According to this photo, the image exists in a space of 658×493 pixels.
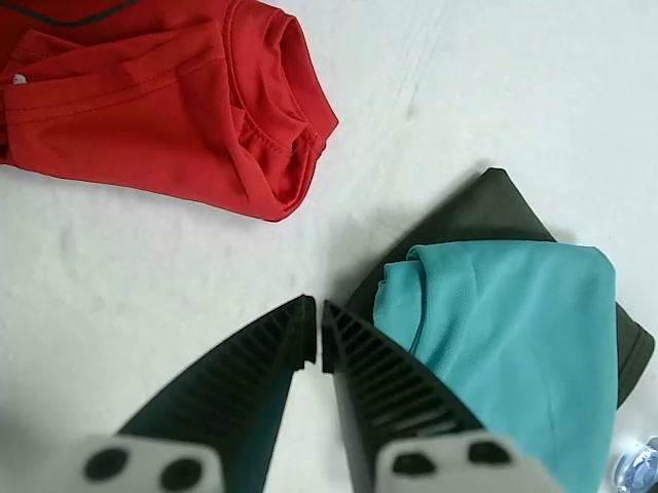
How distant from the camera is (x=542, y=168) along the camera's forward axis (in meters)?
0.29

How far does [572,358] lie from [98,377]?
26.5 cm

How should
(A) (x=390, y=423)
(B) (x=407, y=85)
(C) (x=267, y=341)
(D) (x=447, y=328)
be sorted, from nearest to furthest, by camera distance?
(A) (x=390, y=423) < (C) (x=267, y=341) < (D) (x=447, y=328) < (B) (x=407, y=85)

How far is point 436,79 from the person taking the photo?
274mm

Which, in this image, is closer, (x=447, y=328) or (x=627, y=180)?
(x=447, y=328)

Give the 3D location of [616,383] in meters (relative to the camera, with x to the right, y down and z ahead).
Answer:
(0.161, 0.079, 0.270)

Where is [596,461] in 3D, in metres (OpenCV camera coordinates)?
(0.150, 0.125, 0.270)

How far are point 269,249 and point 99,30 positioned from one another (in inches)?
5.46

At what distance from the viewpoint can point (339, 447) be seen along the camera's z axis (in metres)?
0.28

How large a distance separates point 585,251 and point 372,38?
0.577 ft

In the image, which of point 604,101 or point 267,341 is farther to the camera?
point 604,101

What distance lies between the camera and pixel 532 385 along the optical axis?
26.4 centimetres

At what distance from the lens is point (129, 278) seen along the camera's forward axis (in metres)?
0.25

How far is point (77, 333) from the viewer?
24.9 centimetres

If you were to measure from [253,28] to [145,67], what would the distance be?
55 mm

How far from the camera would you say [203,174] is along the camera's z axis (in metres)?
0.23

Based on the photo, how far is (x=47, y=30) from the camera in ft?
0.75
